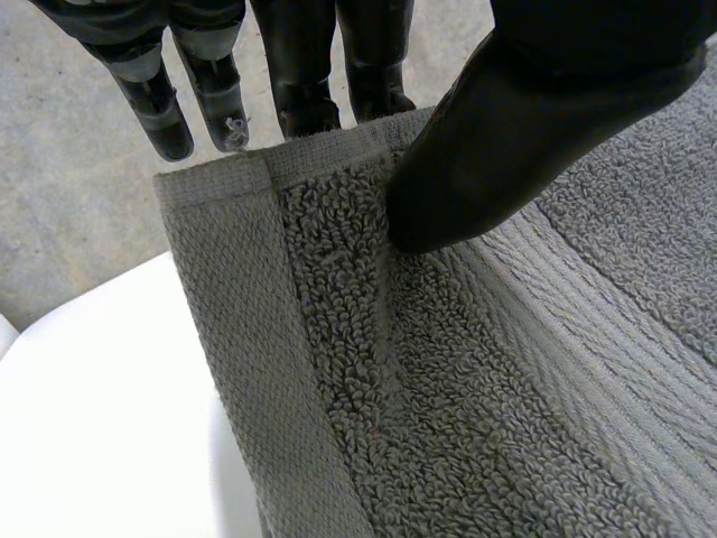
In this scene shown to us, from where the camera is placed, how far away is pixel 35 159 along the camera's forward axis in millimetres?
477

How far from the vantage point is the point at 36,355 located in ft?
1.341

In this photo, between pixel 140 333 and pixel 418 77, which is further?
pixel 418 77

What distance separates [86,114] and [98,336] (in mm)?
258

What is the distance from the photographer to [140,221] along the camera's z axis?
53.4cm

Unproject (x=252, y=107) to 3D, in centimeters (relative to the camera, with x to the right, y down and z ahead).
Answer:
(-13.2, -20.5, 54.3)

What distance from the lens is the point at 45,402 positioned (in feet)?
1.052

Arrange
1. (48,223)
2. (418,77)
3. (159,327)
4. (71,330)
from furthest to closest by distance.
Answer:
(418,77), (48,223), (71,330), (159,327)

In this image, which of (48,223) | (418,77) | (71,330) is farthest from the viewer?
(418,77)

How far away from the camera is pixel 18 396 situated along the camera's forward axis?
347 mm

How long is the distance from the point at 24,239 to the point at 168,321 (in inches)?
10.72

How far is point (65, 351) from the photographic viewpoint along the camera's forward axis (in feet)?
1.276

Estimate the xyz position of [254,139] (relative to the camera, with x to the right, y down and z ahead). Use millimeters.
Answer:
(-133, -169, 556)

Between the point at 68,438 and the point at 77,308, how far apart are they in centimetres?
25.7

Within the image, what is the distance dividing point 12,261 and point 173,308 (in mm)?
266

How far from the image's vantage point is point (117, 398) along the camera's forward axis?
29.0 centimetres

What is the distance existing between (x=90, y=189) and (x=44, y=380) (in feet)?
0.802

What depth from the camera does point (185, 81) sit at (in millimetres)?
505

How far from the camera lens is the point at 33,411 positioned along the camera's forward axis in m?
0.316

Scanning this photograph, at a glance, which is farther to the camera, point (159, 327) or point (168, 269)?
point (168, 269)

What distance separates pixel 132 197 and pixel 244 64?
0.685 feet

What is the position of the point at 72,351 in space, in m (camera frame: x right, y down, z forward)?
(-0.252, 0.069, 0.382)
